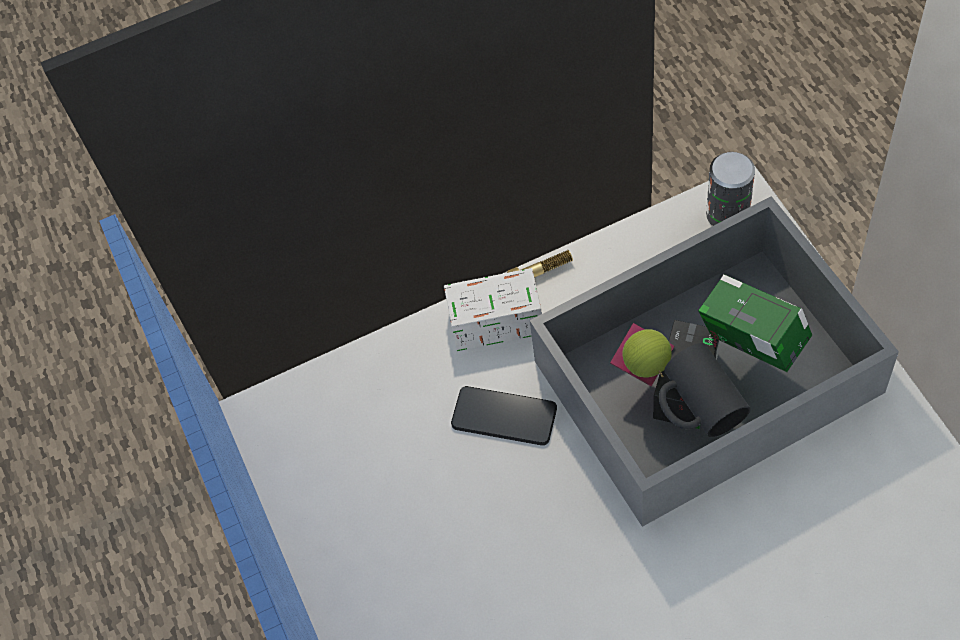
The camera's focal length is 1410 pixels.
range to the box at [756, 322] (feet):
6
